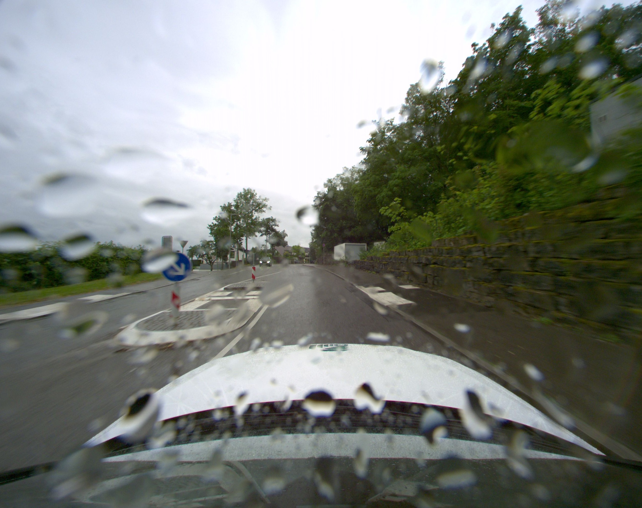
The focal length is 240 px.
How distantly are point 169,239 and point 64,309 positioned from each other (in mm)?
12076

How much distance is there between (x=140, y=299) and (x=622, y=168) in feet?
28.7

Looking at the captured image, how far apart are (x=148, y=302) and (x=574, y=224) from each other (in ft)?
27.7

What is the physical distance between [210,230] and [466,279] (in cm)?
727

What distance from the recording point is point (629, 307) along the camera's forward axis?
362cm

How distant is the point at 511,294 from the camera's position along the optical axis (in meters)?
5.81

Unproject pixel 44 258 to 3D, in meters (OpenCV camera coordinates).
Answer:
(-14.96, 0.32, 12.80)

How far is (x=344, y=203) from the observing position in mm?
36802

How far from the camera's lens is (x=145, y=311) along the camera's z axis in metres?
4.54

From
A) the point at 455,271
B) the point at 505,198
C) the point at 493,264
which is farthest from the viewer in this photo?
the point at 455,271

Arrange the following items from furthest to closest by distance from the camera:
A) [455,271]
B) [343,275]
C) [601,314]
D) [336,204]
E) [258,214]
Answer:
[258,214]
[336,204]
[343,275]
[455,271]
[601,314]

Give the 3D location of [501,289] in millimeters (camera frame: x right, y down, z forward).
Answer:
(4487, 927, 6127)

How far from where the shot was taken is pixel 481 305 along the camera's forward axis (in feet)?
19.8

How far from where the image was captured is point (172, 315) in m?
4.72

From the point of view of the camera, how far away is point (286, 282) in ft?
40.7

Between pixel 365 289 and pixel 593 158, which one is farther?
pixel 365 289

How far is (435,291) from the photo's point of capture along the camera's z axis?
9065mm

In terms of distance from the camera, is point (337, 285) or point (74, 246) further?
point (74, 246)

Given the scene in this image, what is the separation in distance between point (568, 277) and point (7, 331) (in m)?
11.5

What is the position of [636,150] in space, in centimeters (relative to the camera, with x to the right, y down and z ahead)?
(549, -177, 424)

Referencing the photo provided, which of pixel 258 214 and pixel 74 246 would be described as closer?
pixel 74 246

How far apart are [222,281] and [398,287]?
6.64 m

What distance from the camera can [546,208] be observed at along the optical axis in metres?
5.55
